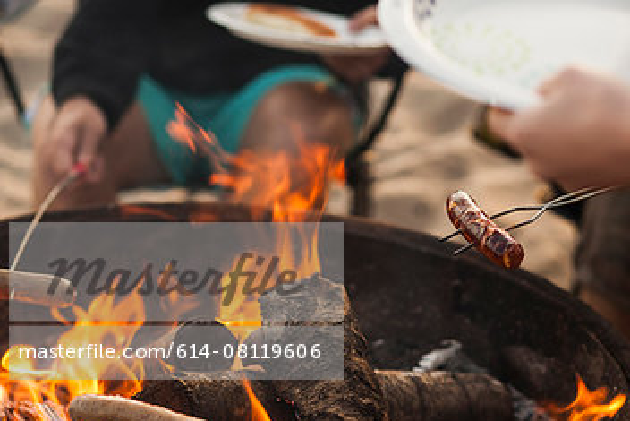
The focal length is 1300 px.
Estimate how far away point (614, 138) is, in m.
1.002
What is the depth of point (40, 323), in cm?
152.6
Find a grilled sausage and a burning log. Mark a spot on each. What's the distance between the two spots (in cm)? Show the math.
Grilled sausage: pixel (144, 418), depth ≈ 112.6 cm
Burning log: pixel (403, 393), depth ≈ 132.1 cm
Gap in the image plane ≈ 22.5 cm
Depth gap = 132.1 − 112.6 = 19.5 cm
Distance = √(gap in the image plane² + depth gap²) = √(22.5² + 19.5²) = 29.8 cm
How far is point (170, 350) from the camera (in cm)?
133.6
